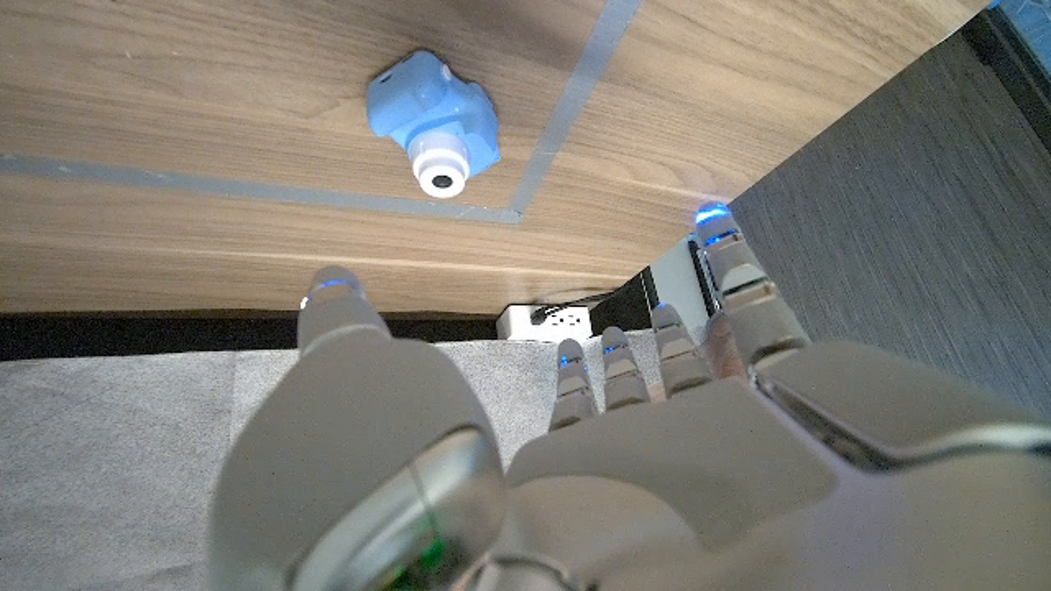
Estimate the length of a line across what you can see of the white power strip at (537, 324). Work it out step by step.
Physical size ≈ 14.8 cm
Endpoints: (498, 324), (590, 324)
Size in the image = 590 − 498 = 92 px
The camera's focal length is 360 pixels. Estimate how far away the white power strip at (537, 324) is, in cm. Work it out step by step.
Distance from the camera = focal length × physical size ÷ size in the image = 360 × 14.8 ÷ 92 = 57.9 cm
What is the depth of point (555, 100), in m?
0.241
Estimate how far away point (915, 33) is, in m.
0.229
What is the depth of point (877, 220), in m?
1.237
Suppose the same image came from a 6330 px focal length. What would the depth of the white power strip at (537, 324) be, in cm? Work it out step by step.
Distance from the camera = focal length × physical size ÷ size in the image = 6330 × 14.8 ÷ 92 = 1018.3 cm
